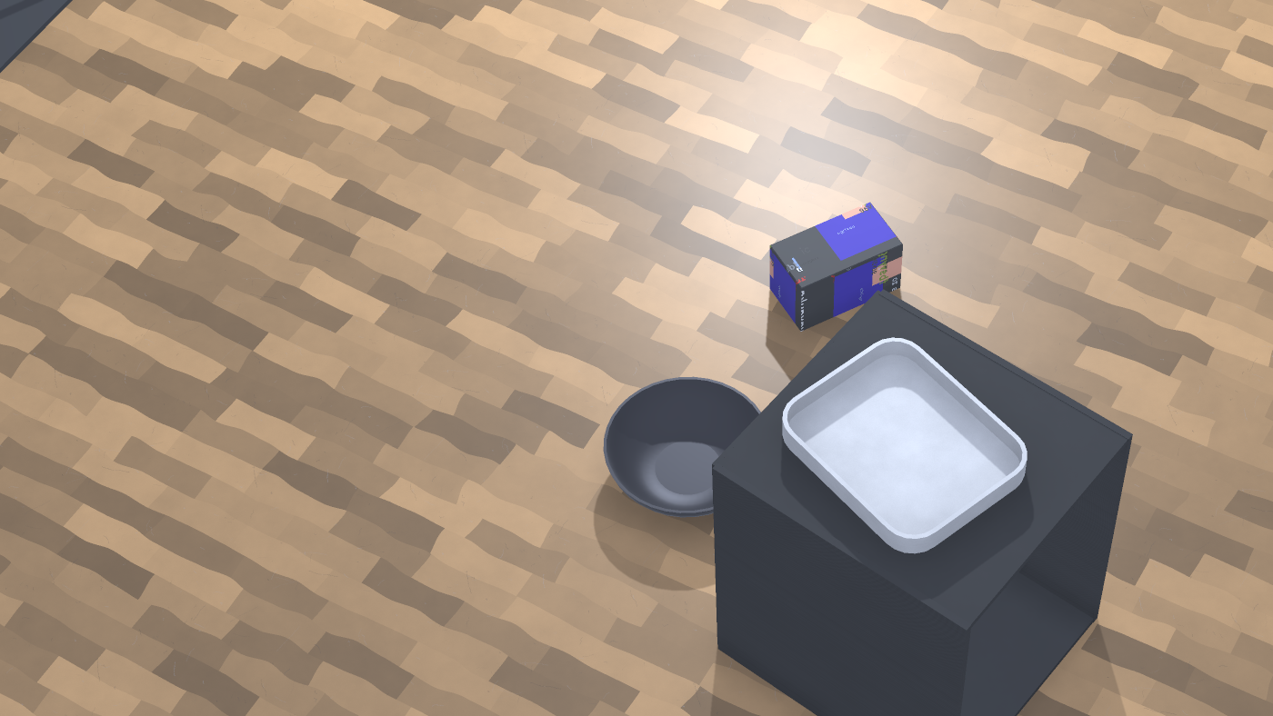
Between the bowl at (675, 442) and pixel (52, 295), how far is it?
2.3 ft
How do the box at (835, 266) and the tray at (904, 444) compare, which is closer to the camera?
The tray
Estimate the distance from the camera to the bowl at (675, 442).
8.7 ft
